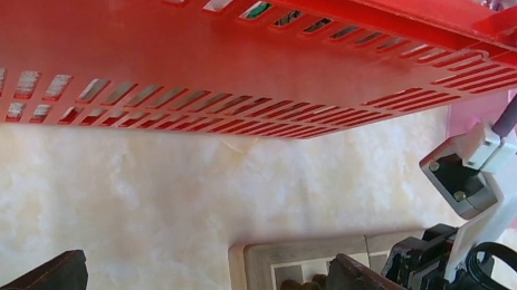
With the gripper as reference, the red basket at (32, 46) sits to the left.
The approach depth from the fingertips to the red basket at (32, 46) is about 7.7 cm.
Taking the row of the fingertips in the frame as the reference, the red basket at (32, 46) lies above it.
